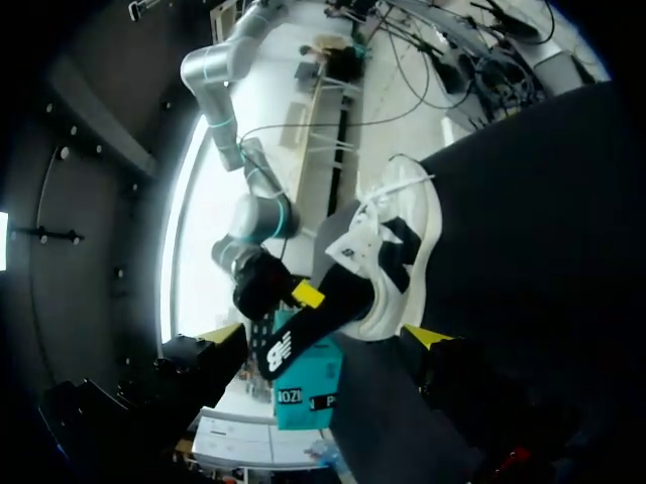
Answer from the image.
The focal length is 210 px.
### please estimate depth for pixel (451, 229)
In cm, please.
24.3

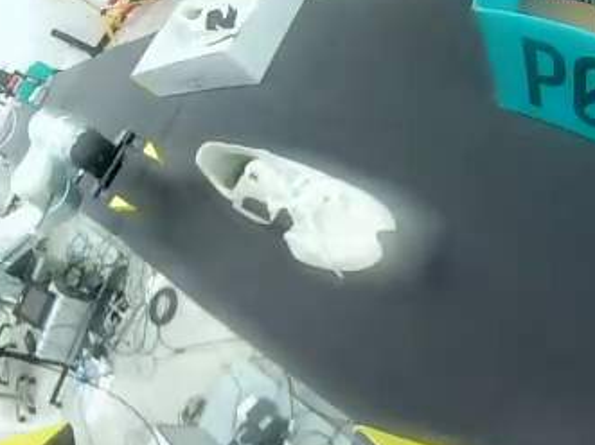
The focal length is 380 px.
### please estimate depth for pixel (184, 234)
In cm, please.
64.9

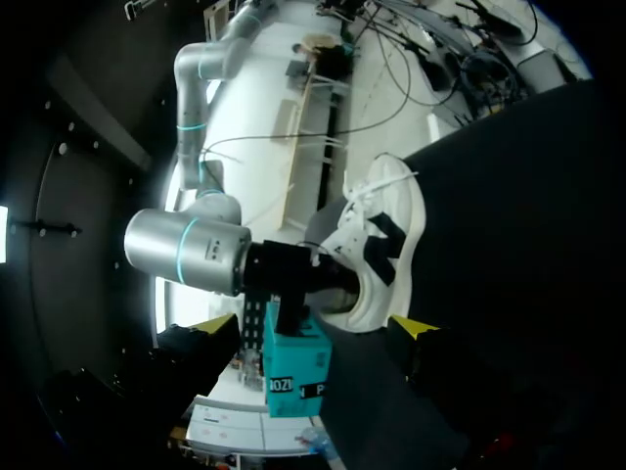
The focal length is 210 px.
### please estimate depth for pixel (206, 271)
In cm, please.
22.1

